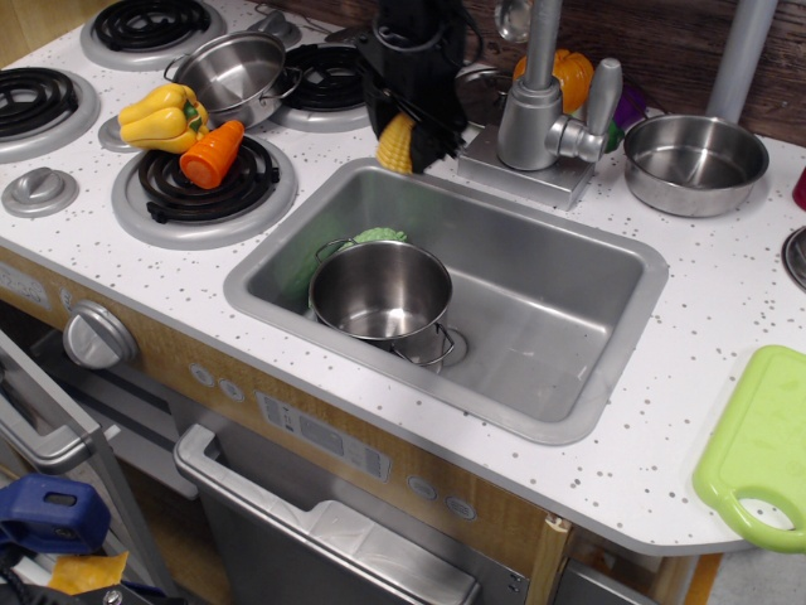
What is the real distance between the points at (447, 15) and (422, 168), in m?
0.120
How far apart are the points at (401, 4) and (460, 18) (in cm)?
5.2
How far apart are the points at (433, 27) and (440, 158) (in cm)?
11.8
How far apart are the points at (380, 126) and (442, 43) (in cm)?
10.9
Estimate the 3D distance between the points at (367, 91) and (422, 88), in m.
0.054
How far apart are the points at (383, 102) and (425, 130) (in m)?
0.048
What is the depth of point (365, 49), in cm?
49.8
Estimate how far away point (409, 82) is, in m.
0.462
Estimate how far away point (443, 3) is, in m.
0.406
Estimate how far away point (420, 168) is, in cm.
52.4
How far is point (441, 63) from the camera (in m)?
0.466
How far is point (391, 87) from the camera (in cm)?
48.6
